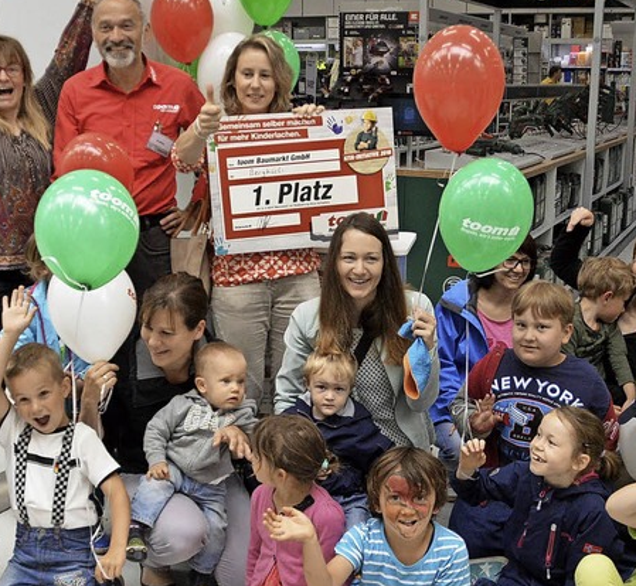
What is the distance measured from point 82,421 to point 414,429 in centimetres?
97

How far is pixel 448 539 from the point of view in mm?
2418

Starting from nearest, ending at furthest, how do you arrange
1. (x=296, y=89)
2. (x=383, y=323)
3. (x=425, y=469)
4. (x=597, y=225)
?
(x=425, y=469)
(x=383, y=323)
(x=597, y=225)
(x=296, y=89)

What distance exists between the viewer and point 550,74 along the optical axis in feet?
41.6

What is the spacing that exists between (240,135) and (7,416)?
1.18 meters

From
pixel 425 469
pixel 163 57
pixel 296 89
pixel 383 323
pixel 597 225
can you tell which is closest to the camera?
pixel 425 469

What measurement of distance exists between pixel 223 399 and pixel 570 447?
990mm

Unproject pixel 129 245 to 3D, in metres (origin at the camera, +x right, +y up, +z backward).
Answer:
(-0.51, 0.13, -2.73)

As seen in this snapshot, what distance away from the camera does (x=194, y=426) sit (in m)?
2.88

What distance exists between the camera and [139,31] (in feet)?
11.2

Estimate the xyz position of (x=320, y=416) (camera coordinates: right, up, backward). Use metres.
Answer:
(0.01, -0.36, -2.85)

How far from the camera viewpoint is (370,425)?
2869 millimetres

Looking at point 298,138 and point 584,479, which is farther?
point 298,138

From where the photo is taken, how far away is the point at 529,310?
2932mm

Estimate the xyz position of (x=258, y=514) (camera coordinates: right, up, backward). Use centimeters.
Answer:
(-15, -58, -258)

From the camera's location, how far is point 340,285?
2913mm

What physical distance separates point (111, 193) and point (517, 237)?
116cm

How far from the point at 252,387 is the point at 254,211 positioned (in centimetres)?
60

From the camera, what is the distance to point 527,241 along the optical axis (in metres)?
3.56

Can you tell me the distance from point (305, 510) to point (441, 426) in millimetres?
983

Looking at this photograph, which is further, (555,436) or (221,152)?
(221,152)

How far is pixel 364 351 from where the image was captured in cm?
295

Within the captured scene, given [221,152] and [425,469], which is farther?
[221,152]
